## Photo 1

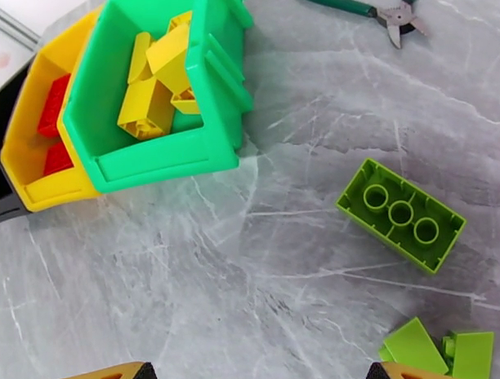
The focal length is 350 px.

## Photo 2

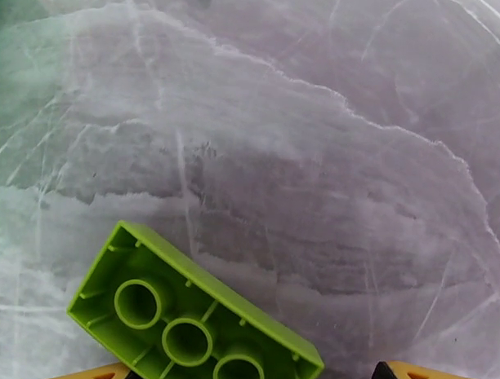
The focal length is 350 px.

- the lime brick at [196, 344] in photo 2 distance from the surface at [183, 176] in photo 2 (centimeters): 5.1
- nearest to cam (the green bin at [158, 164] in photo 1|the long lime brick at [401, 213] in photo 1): long lime brick
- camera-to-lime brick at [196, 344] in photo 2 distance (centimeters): 8.5
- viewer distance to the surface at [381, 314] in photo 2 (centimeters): 9.8
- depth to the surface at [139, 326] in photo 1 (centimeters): 23.1
